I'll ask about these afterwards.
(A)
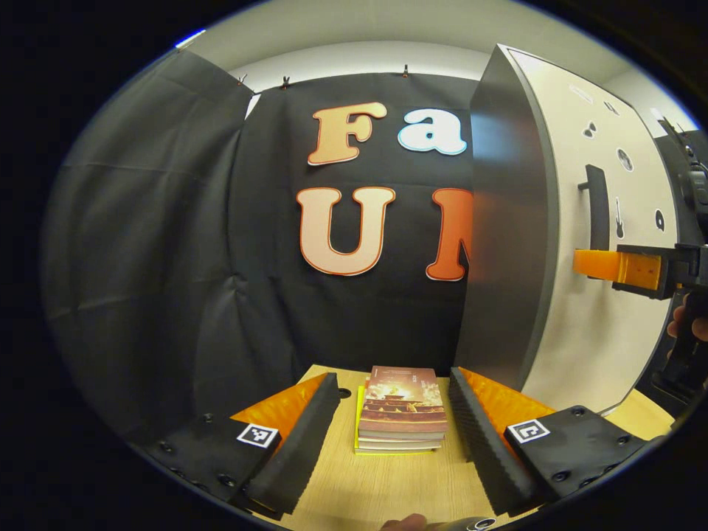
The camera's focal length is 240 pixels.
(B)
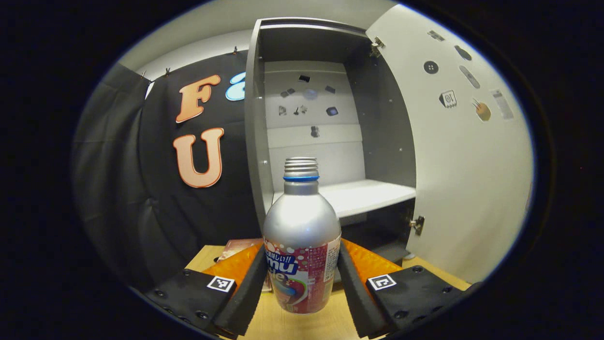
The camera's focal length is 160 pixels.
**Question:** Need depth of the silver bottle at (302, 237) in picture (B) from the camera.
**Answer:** Approximately 9.4 cm

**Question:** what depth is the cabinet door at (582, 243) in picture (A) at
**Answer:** Approximately 18.0 cm

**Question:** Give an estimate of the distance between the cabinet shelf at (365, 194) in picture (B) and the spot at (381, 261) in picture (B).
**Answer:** Approximately 27.9 cm

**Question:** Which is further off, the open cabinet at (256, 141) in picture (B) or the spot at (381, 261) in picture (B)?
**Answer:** The open cabinet at (256, 141) in picture (B)

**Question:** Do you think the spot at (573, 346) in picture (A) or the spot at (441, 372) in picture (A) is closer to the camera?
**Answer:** The spot at (573, 346) in picture (A)

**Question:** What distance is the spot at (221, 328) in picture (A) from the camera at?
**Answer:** Approximately 72.5 cm

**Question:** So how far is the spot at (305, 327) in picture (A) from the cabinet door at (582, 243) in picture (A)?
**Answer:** Approximately 83.2 cm

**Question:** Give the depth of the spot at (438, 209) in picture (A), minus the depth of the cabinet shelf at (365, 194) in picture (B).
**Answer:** 34.2 cm

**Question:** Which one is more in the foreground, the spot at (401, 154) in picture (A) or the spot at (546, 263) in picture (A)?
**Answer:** The spot at (546, 263) in picture (A)

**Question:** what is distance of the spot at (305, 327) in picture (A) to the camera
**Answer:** Approximately 82.0 cm

